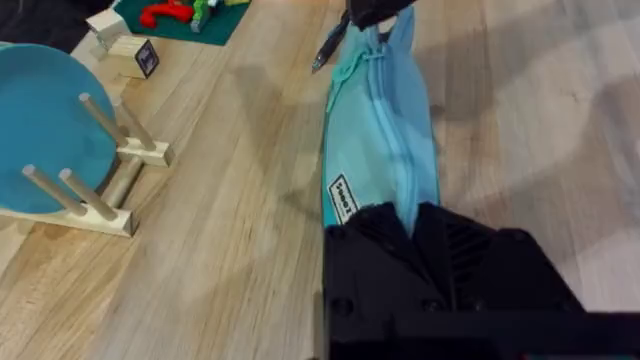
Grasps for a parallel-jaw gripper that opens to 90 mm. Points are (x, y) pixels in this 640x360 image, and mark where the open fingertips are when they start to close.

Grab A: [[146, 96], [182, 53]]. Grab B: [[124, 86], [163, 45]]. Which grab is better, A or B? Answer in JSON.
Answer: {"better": "B", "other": "misses"}

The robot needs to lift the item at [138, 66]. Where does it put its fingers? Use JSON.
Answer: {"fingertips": [[104, 65], [167, 68]]}

